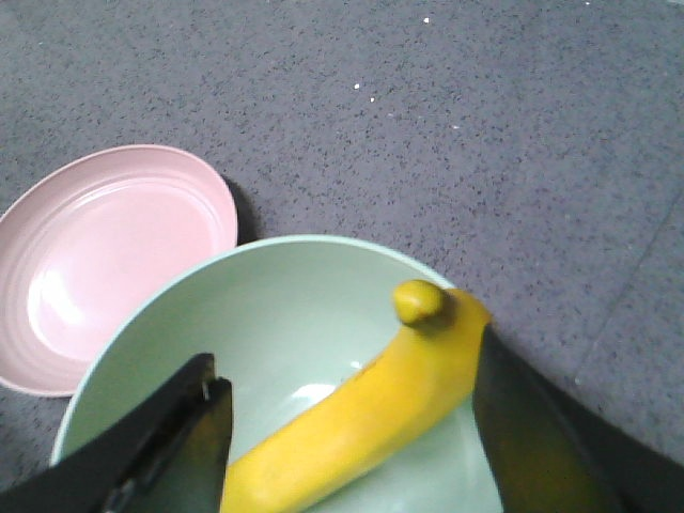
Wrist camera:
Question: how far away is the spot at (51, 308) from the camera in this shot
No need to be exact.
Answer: 15 in

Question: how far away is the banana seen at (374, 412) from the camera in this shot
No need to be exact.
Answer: 9 in

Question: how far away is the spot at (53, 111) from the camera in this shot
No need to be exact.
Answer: 19 in

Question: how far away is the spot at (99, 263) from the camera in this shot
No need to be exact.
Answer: 15 in

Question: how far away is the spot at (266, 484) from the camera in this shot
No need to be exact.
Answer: 10 in

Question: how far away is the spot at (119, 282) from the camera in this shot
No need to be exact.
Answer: 15 in

